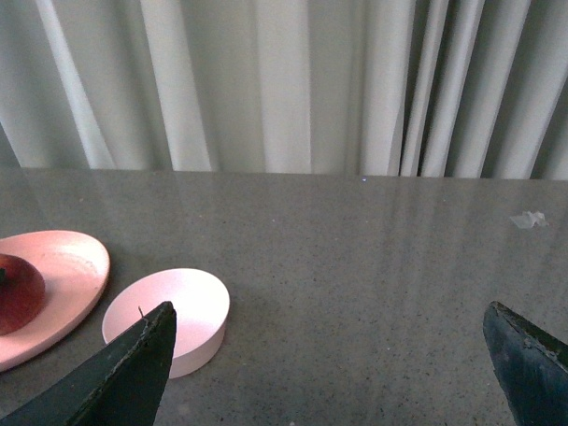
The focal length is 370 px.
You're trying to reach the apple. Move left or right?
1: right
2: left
2

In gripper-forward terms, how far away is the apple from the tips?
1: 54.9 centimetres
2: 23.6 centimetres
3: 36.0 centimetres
2

